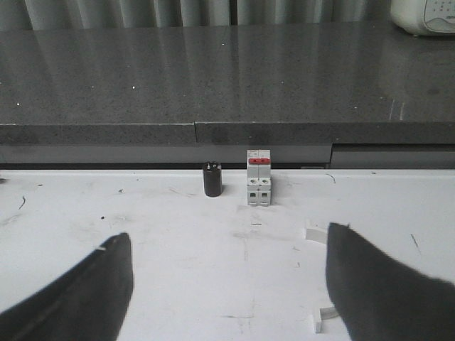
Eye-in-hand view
**Question:** Based on the image, is the dark cylinder less than 6 cm across? Reply YES or NO.
**Answer:** YES

**Question:** Is the breaker narrow enough to fit in a gripper that opens to 2 cm? Reply YES or NO.
**Answer:** NO

**Question:** If the breaker at [258, 159] marks the destination, how far should the dark cylinder at [210, 168] travel left/right, up/down and forward/back as the camera sees it? A rough figure will do.
**Answer:** 7 cm right / 1 cm up / 2 cm back

